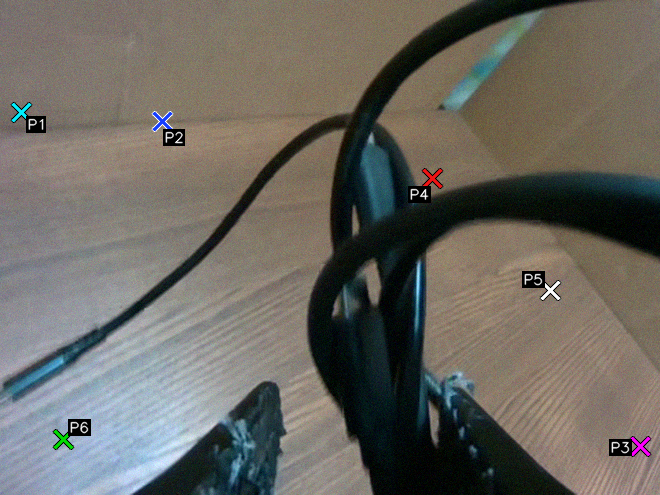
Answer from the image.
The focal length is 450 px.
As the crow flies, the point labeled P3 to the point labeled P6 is 78.9 centimeters.
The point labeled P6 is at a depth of 37.5 centimeters.
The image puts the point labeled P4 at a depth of 82.2 centimeters.
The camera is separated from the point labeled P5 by 79.8 centimeters.
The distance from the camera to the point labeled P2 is 61.0 centimeters.
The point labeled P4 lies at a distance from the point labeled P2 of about 46.5 centimeters.
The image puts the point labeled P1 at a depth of 49.9 centimeters.
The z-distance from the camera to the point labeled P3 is 67.3 centimeters.
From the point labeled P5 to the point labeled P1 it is 82.7 centimeters.
